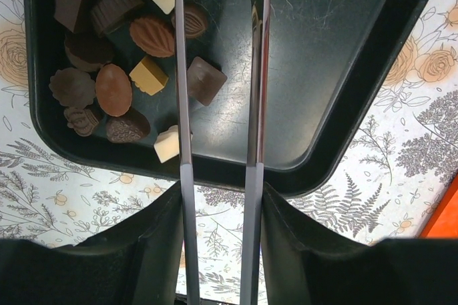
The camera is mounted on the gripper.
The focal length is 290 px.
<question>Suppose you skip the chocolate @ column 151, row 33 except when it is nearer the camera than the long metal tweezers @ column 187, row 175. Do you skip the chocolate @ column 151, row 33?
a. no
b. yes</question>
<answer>b</answer>
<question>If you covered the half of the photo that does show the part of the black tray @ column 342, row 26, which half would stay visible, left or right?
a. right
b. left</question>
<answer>b</answer>
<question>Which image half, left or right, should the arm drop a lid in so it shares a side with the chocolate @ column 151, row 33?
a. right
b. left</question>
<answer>b</answer>
